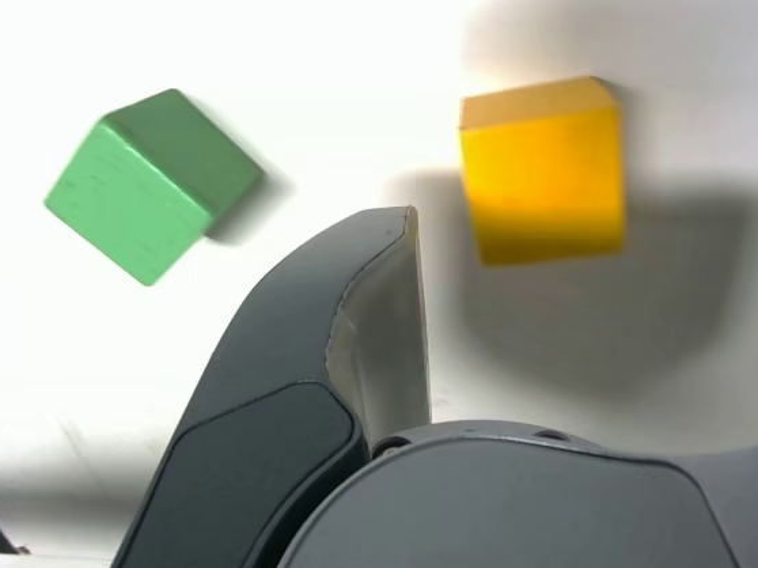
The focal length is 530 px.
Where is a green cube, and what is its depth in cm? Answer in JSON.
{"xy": [154, 175], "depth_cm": 15.0}
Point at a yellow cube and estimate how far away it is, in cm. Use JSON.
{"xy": [541, 146], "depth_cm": 13.2}
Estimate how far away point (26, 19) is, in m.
0.173
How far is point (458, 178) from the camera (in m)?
0.181
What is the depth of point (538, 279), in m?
0.196
